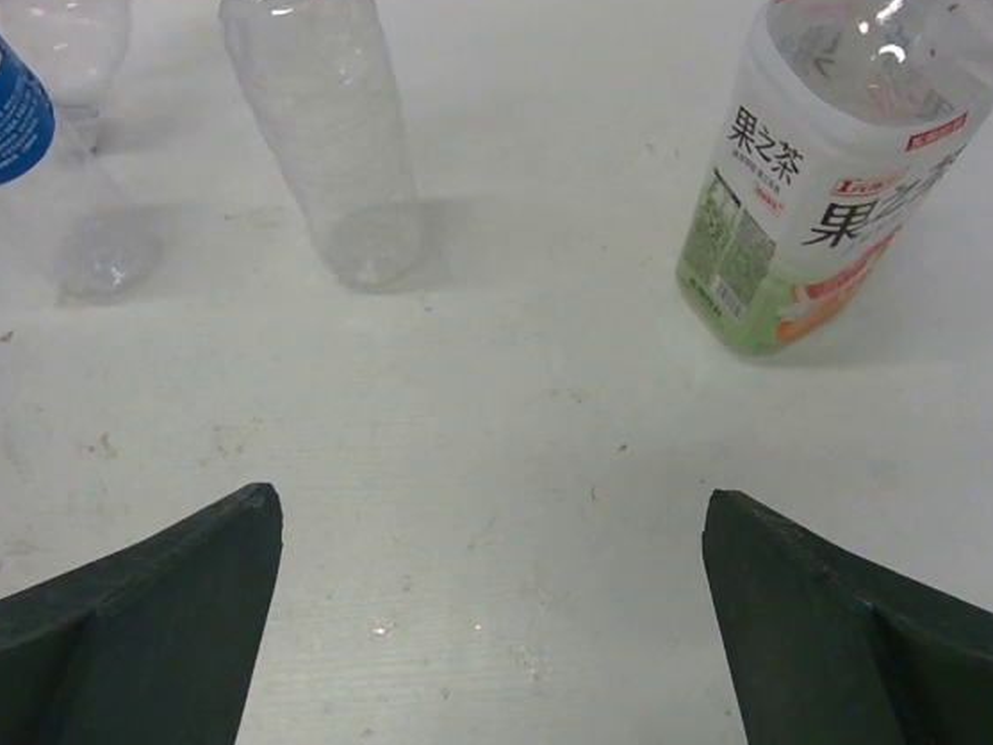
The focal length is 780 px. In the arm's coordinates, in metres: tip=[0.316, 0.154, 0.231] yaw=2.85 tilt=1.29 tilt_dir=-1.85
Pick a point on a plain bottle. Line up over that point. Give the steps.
Plain bottle: pixel (302, 29)
Going straight down, the gripper lands at: (513, 639)
Error right in the picture ≈ -0.077 m
Error up in the picture ≈ 0.204 m
Picture right, in the arm's axes = (cos(yaw), sin(yaw)) = (cos(2.85), sin(2.85)) = (-0.958, 0.287)
Picture up, in the arm's axes = (-sin(yaw), cos(yaw)) = (-0.287, -0.958)
Move = error right × picture right + error up × picture up = -0.077 × (-0.958, 0.287) + 0.204 × (-0.287, -0.958) = (0.015, -0.218) m
Goal = tip + move = (0.316, 0.154) + (0.015, -0.218) = (0.331, -0.064) m
Length of the move = √(0.015² + (-0.218)²) = 0.219 m
Lined up before the move (within 0.02 m)? 0.219 ≥ 0.02, so no
